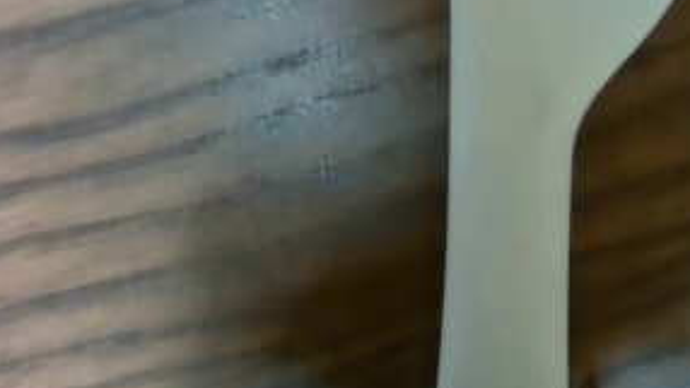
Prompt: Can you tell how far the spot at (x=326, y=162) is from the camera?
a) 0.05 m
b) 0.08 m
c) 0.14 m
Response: b) 0.08 m

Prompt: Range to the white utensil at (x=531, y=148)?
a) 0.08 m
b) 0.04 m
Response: a) 0.08 m

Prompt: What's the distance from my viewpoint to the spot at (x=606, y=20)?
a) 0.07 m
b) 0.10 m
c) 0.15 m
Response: a) 0.07 m

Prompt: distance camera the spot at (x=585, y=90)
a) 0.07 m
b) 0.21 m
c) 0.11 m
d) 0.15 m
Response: a) 0.07 m

